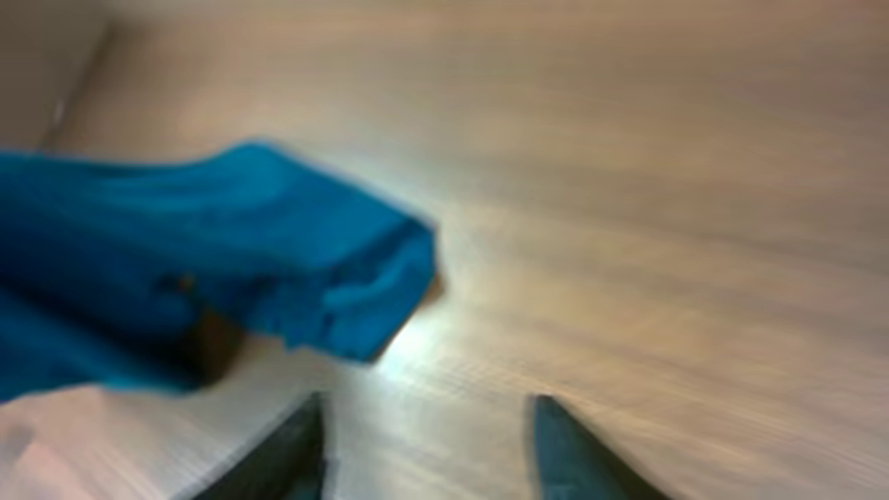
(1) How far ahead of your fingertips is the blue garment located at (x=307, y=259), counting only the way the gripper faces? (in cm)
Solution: 32.5 cm
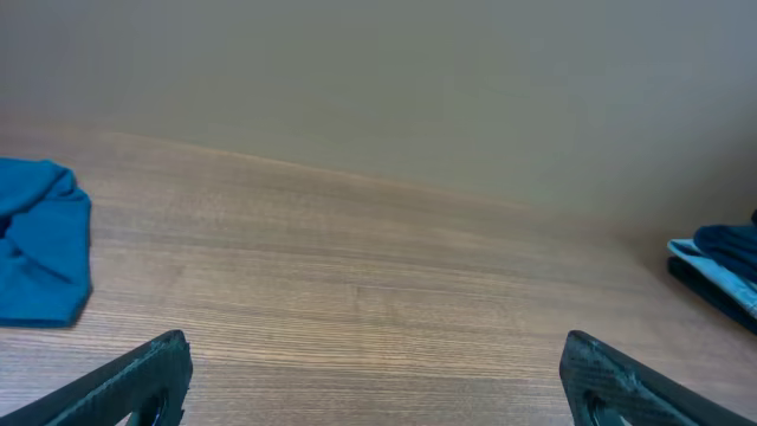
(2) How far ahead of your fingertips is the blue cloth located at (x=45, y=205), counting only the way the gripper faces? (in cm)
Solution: 25.2 cm
